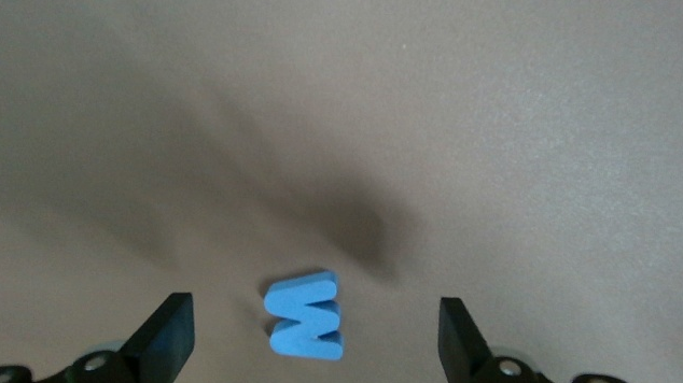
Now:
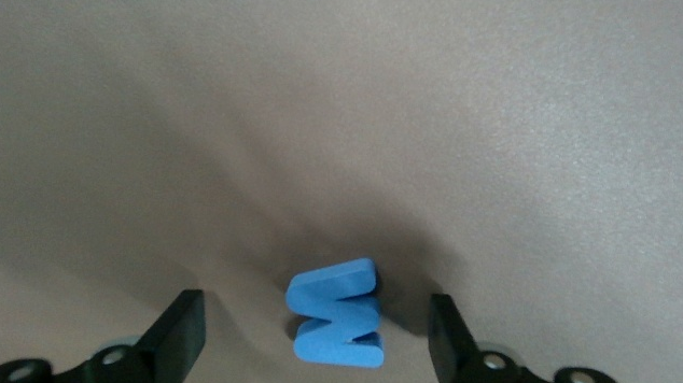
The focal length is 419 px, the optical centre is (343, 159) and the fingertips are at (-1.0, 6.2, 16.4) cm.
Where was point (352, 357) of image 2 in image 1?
[318, 351]
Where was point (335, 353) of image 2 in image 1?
[304, 348]
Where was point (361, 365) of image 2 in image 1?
[325, 358]
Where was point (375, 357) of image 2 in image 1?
[336, 352]
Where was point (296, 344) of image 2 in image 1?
[272, 340]
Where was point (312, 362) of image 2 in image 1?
[285, 354]
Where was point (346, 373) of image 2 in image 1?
[313, 363]
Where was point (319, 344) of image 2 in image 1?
[290, 341]
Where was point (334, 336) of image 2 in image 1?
[303, 334]
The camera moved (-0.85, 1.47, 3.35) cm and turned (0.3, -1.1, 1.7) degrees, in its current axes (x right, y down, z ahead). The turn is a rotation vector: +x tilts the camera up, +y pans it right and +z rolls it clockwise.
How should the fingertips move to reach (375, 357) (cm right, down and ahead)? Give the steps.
Same point in image 1: (336, 352)
Lens distortion: small
Corrected for the turn = (336, 352) rotated by (-0.3, 1.1, -1.7) degrees = (350, 355)
Parallax in x = 350 - 375 = -25 px
Pixels from centre = 350 - 343 = 7 px
Depth = (focal length * move right - pixels from centre * move ahead) / parallax = (419 * (-0.85) - 7 * 3.35) / (-25) = (-356.15 - 23.45) / (-25) = -379.6 / (-25) = 15.2 cm
Right of the camera = (x - centre x) * depth / focal length = (375 - 343) * 15.2 / 419 = 1.2 cm
Down from the camera = (y - centre y) * depth / focal length = (357 - 159) * 15.2 / 419 = 7.2 cm
From the fingertips = (right, down, depth) - fingertips = (1.2, 7.2, 15.2) - (-1.0, 6.2, 16.4) = (2.2, 1.0, -1.2) cm
Would the fingertips close on that exact spot? maybe
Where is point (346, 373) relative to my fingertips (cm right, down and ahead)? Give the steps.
Same point in image 1: (313, 363)
Lens distortion: small
Corrected for the turn = (313, 363) rotated by (-0.3, 1.1, -1.7) degrees = (327, 366)
Parallax in x = 327 - 346 = -19 px
Pixels from centre = 327 - 343 = -16 px
Depth = (focal length * move right - pixels from centre * move ahead) / parallax = (419 * (-0.85) - (-16) * 3.35) / (-19) = (-356.15 - (-53.6)) / (-19) = -302.55 / (-19) = 15.9 cm
Right of the camera = (x - centre x) * depth / focal length = (346 - 343) * 15.9 / 419 = 0.1 cm
Down from the camera = (y - centre y) * depth / focal length = (373 - 159) * 15.9 / 419 = 8.1 cm
From the fingertips = (right, down, depth) - fingertips = (0.1, 8.1, 15.9) - (-1.0, 6.2, 16.4) = (1.1, 1.9, -0.5) cm
Would the fingertips close on that exact spot? no
